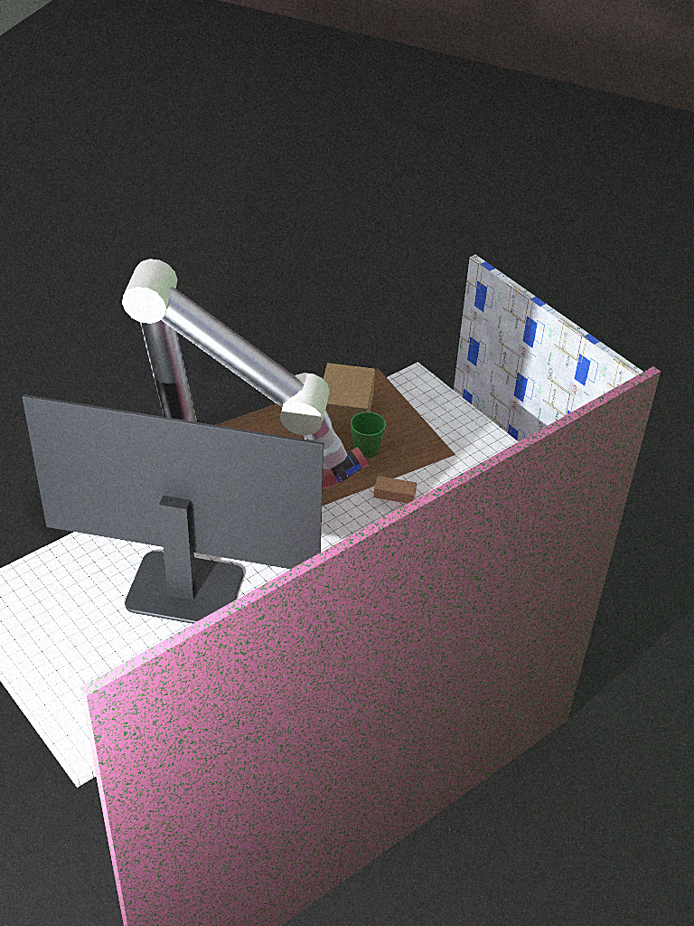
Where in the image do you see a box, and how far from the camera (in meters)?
[348,393], 3.011 meters

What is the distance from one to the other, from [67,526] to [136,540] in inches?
5.79

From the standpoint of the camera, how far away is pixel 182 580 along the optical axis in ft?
8.54

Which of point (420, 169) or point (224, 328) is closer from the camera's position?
point (224, 328)

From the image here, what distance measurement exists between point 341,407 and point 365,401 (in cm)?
6.0

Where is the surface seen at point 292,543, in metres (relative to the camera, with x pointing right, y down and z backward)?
(-0.107, 0.157, -2.501)

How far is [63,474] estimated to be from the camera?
8.184 ft

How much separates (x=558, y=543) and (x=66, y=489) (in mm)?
1034

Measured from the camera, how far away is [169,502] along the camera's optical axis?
8.091 feet

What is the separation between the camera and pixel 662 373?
4466mm

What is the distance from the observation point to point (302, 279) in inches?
188.60

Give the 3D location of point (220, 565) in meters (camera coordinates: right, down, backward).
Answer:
(-0.270, 0.218, -2.712)

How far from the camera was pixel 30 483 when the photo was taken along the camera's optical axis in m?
3.97

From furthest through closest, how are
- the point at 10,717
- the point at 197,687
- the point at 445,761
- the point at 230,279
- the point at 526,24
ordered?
the point at 526,24 > the point at 230,279 > the point at 10,717 > the point at 445,761 > the point at 197,687

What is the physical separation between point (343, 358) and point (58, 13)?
298.5 centimetres

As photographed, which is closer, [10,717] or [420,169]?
[10,717]

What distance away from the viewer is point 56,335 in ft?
14.78

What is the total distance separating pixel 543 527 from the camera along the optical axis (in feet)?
8.65
